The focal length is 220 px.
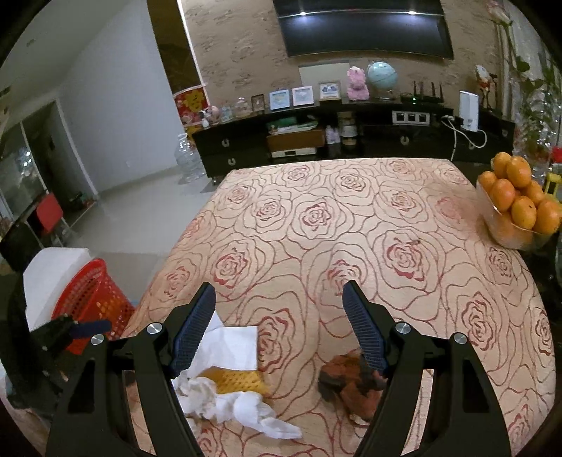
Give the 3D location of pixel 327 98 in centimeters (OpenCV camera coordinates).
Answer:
(27.9, -76.4, 105.7)

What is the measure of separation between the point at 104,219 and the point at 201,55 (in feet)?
6.334

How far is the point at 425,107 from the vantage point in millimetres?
858

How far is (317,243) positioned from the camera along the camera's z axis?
0.322 metres

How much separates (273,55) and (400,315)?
1727mm

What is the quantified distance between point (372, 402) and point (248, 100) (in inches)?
58.71

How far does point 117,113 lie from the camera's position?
170.2cm

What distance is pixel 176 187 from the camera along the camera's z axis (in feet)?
5.890

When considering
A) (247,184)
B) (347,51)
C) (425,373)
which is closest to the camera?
(425,373)

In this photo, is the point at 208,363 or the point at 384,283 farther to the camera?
the point at 384,283

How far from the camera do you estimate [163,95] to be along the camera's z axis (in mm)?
1534

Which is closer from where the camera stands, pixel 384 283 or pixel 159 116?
pixel 384 283

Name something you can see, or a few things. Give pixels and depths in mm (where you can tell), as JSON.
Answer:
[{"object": "dark wall-mounted television screen", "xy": [365, 31]}, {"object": "worktop", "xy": [351, 225], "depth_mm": 336}]

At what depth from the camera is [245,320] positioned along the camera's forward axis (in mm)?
247

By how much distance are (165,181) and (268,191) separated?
6.486 ft

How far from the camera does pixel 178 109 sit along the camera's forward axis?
1.585 meters

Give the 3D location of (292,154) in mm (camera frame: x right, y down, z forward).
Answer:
(89, -496, 1335)

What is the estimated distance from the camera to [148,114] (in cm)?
169.6
